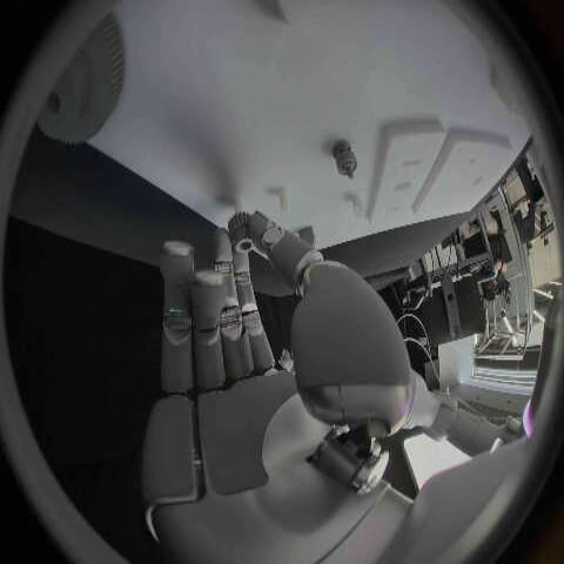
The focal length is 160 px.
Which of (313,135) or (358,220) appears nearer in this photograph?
(313,135)

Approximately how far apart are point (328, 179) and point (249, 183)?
0.212ft

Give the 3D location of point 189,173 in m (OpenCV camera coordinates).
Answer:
(-0.063, -0.062, 0.093)

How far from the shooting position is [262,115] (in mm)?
68

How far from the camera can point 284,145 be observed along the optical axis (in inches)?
3.44

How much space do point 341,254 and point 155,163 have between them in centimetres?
31.7

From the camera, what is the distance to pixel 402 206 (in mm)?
148

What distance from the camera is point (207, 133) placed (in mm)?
71

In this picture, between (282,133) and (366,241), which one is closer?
(282,133)

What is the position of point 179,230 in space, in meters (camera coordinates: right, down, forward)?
(-0.114, -0.047, 0.158)

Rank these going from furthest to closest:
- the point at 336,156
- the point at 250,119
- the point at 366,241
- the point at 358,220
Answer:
the point at 366,241 → the point at 358,220 → the point at 336,156 → the point at 250,119

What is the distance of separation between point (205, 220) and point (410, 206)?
245 mm

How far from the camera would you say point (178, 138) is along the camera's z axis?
67mm

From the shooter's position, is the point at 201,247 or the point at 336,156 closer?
the point at 336,156

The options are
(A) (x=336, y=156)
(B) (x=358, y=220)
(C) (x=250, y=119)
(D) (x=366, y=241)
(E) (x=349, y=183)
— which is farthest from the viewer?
(D) (x=366, y=241)

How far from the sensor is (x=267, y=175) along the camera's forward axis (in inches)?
4.31

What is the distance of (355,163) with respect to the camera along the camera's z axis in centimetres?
8.5

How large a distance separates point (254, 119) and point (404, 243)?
0.370 metres

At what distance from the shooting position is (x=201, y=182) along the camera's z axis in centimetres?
10.3

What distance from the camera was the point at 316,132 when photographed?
8.0 centimetres

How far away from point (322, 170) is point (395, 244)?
28.4 cm

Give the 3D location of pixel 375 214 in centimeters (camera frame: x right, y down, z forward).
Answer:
(11.5, -6.3, 15.9)

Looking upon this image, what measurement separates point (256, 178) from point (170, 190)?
70 millimetres
